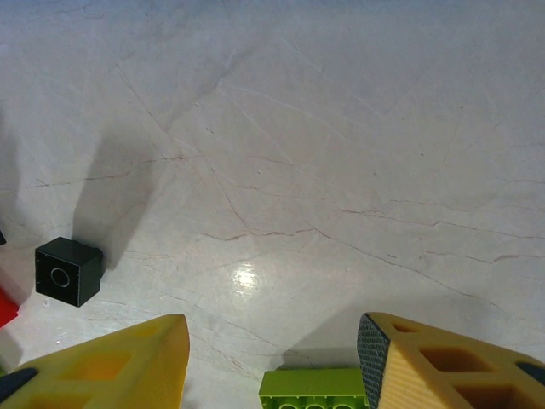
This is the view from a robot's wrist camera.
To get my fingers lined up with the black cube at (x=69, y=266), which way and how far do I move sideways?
4.7 inches to the left

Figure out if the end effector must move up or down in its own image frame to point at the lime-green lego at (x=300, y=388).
down

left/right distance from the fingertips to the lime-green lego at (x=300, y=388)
0.7 inches to the right

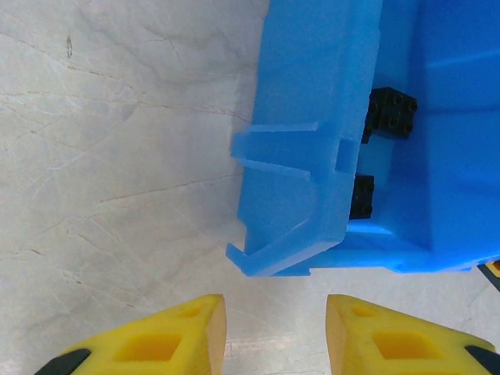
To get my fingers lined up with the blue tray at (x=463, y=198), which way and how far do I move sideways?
4.9 inches to the right

